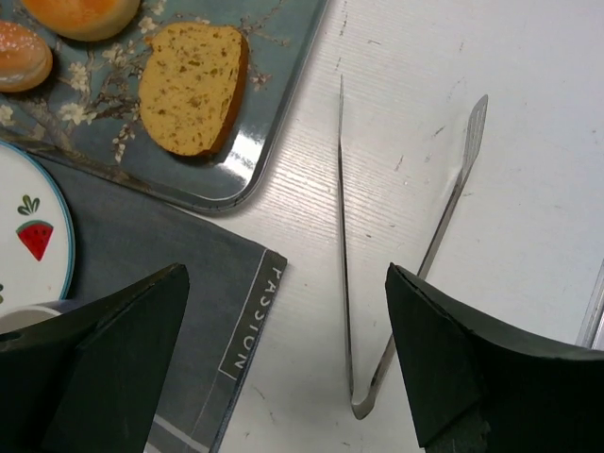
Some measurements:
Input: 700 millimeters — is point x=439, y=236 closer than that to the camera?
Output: Yes
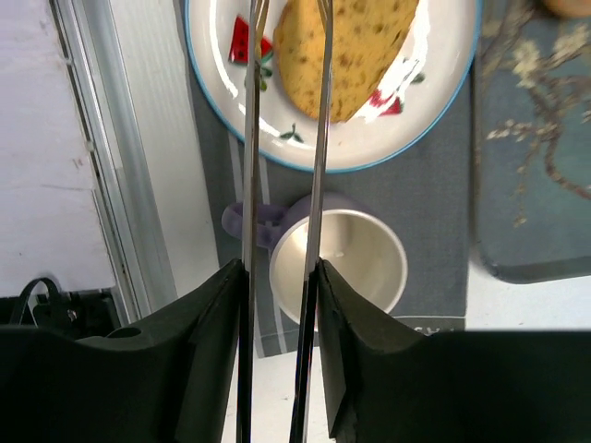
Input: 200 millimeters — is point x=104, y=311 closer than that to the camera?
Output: No
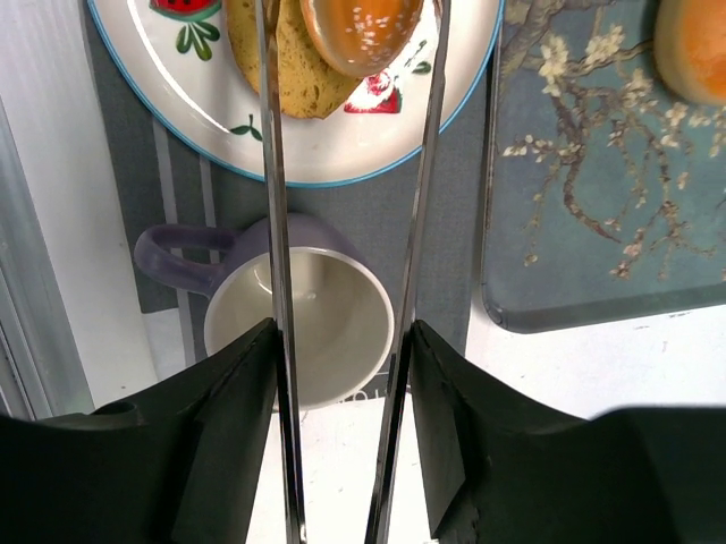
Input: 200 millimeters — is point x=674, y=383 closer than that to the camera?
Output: No
